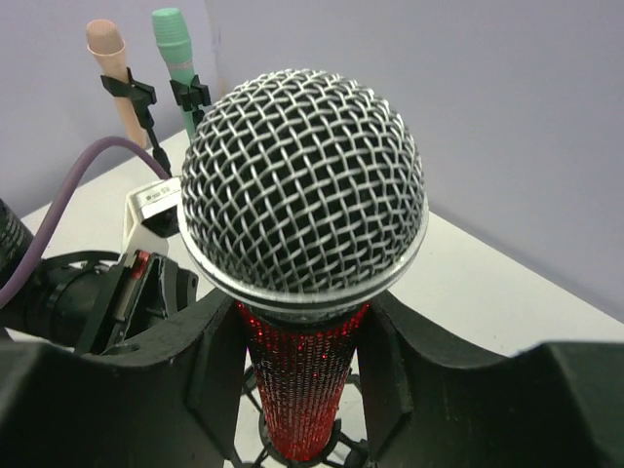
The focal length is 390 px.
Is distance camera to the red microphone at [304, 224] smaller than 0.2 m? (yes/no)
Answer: yes
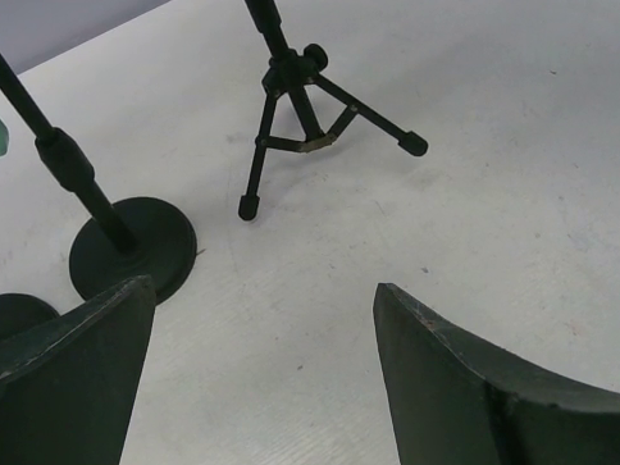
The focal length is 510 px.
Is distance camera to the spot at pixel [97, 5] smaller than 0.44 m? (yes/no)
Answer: no
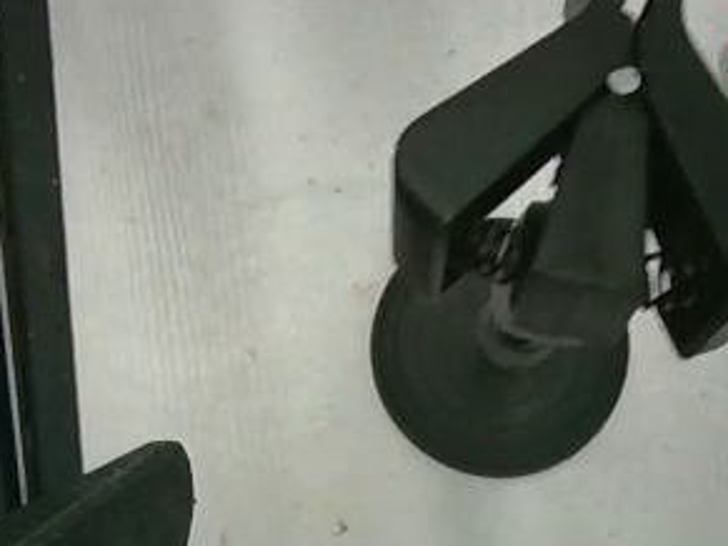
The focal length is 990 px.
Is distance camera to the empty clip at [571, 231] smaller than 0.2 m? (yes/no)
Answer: yes
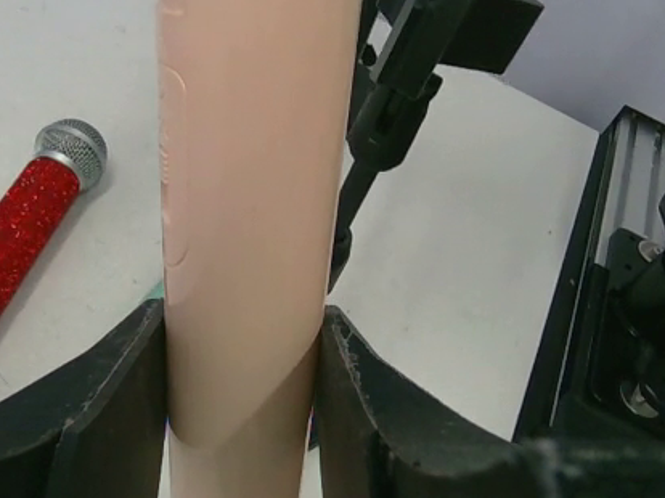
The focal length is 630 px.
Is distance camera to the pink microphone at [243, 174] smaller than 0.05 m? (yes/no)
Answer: no
